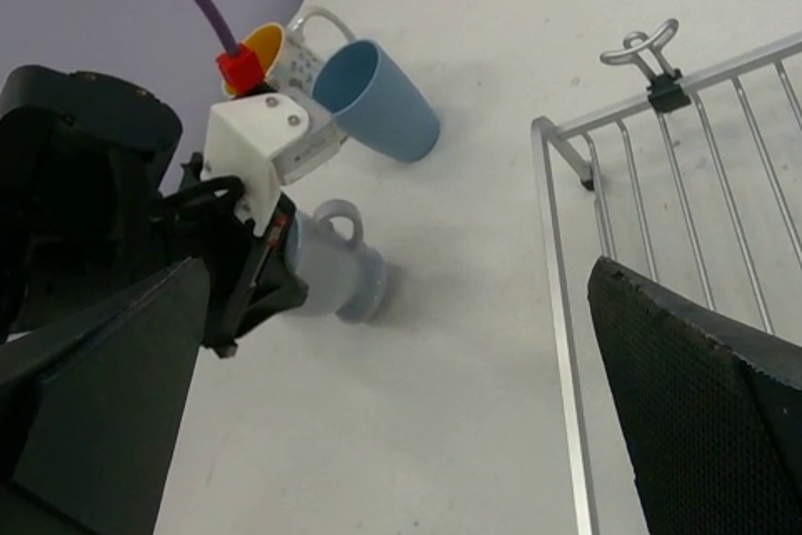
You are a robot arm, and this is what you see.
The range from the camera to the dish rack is 40.7 cm.
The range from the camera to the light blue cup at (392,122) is 55.3 cm.
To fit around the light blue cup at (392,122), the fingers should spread 7.0 cm.
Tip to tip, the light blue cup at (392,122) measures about 11.9 cm.
